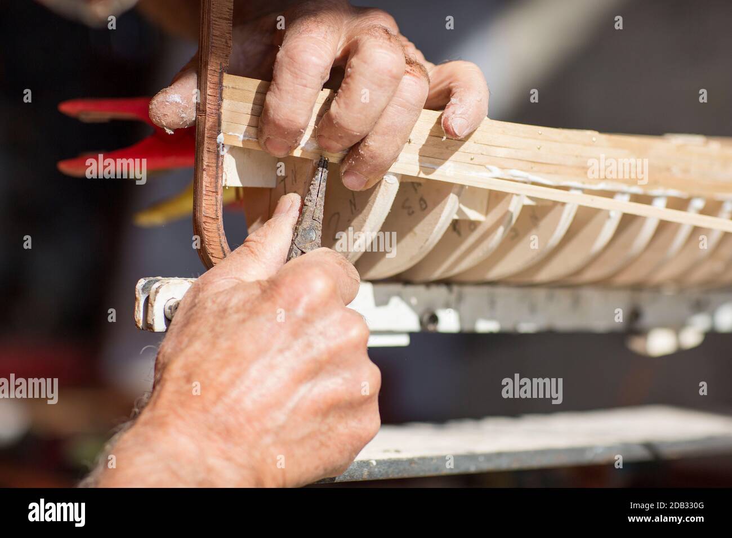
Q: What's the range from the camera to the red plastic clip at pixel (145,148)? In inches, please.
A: Somewhere near 14 inches.
